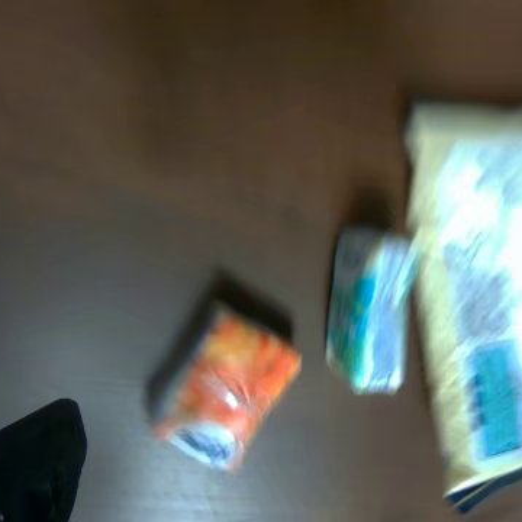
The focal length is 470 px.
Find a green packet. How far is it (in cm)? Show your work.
Position in the image: (376, 254)
Edges: (361, 392), (378, 231)
Size in the image = sqrt((378 - 361)^2 + (392 - 231)^2) = 162 px
Physical size: about 8.1 cm
Distance from the camera = focal length * physical size / size in the image = 470 * 8.1 / 162 = 23.5 cm
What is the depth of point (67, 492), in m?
0.091
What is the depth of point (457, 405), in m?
0.262
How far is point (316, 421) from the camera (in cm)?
28.6
